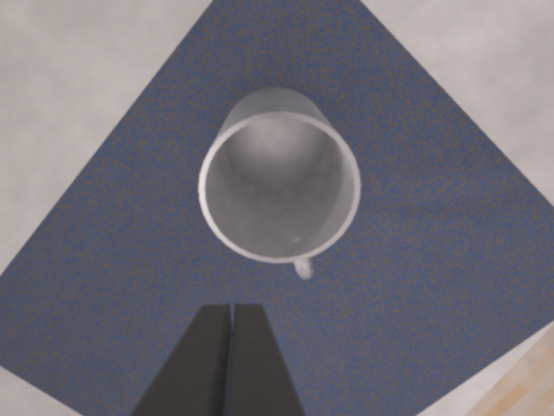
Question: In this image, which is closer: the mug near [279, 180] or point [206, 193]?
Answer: Point [206, 193]

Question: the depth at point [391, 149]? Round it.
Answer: 12 in

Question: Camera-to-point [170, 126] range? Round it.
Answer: 12 in

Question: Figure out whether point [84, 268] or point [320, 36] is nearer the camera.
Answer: Point [320, 36]

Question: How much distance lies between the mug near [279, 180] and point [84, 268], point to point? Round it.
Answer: 8 in

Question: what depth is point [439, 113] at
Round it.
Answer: 12 in

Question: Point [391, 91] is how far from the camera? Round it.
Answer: 12 in

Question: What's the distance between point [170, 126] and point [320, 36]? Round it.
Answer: 5 in

